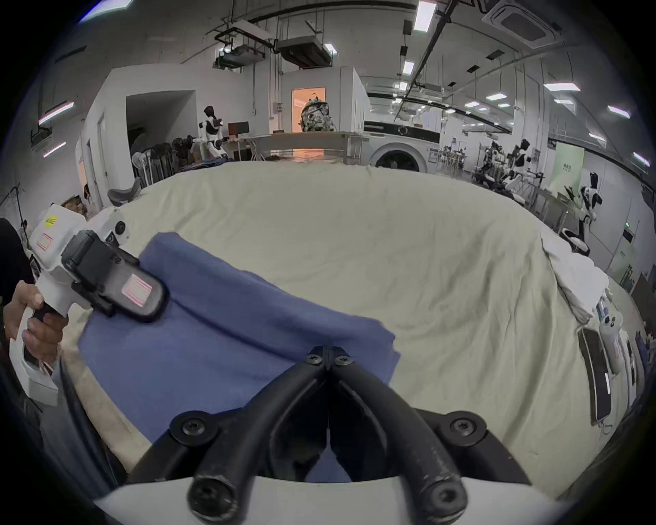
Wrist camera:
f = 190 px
Operator: How far into the scene is point (464, 328), counting from the camera?
Robot: ~15.9cm.
Operator: Check whether the distance from the camera to point (445, 366) exceeds 7cm. Answer yes or no.
Robot: Yes.
Operator: Determine the distance from point (193, 229) to point (464, 328).
Robot: ~43.8cm.
Operator: How far does point (193, 229) lie from the point of view of this shot?
Robot: ~30.5cm.
Operator: Estimate the camera's range to point (341, 120).
Robot: ~496.5cm.
